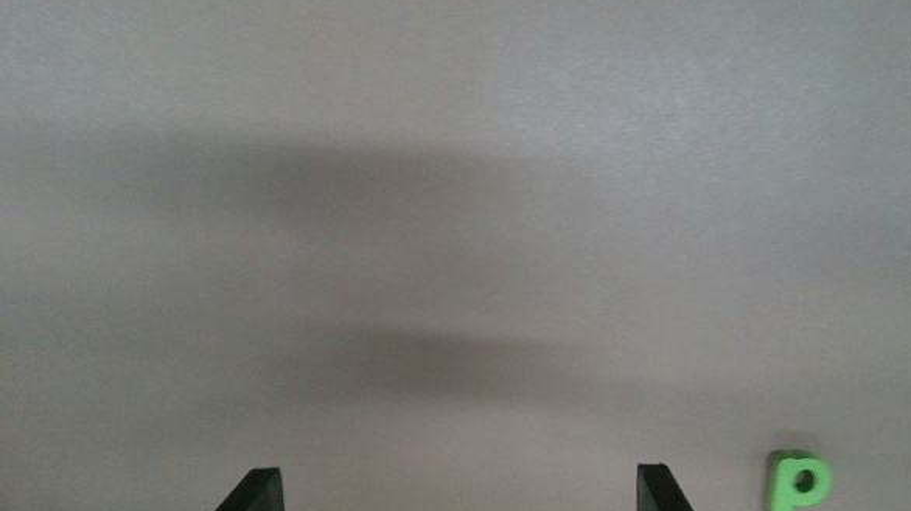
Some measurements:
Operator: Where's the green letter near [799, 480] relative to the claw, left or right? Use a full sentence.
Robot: To reach the green letter near [799, 480], the hand has to go right.
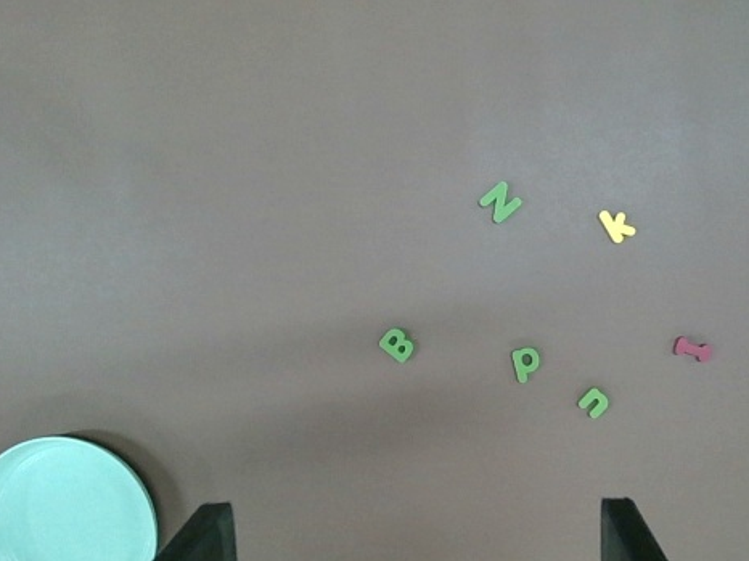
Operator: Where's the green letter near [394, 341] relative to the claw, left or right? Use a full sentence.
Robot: To reach the green letter near [394, 341], the hand has to go left.
